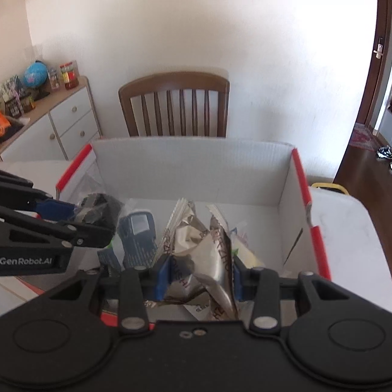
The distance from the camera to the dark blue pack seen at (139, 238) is 23.2 cm.
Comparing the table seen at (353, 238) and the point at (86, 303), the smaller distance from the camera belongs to the point at (86, 303).
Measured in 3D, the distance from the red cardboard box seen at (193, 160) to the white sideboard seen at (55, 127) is 80.0 cm.
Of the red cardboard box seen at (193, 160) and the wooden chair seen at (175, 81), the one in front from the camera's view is the red cardboard box.
